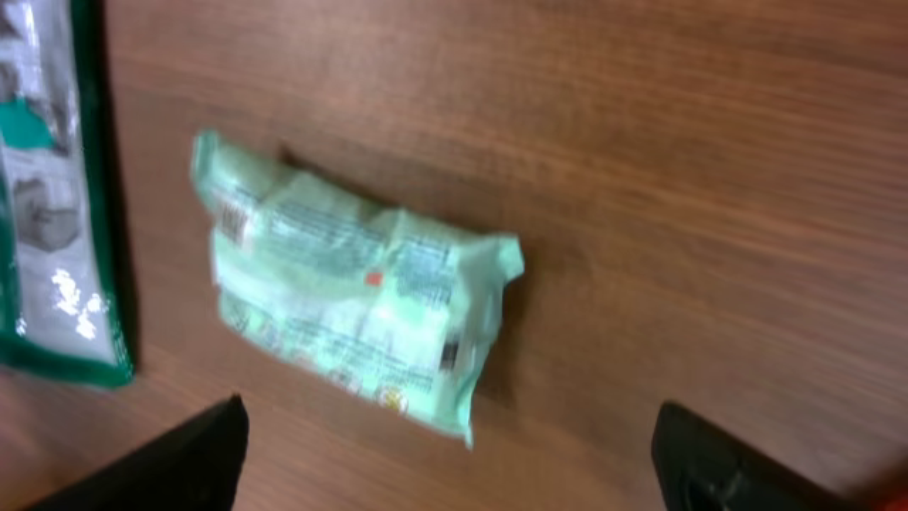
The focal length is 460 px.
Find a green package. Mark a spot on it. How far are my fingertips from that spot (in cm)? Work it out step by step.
Where the fingertips would meet: at (448, 423), depth ~ 9.5 cm
Green package: at (361, 284), depth ~ 15.2 cm
Forward = object depth - fingertip depth = 15.2 - 9.5 = 5.7 cm
Right of the fingertips ~ -2.9 cm
Down from the fingertips ~ -2.5 cm
Distance = sqrt(forward**2 + right**2 + down**2) = sqrt(5.7**2 + (-2.9)**2 + (-2.5)**2) = 6.9 cm
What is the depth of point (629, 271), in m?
0.147
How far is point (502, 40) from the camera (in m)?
0.145
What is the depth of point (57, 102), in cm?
20.0
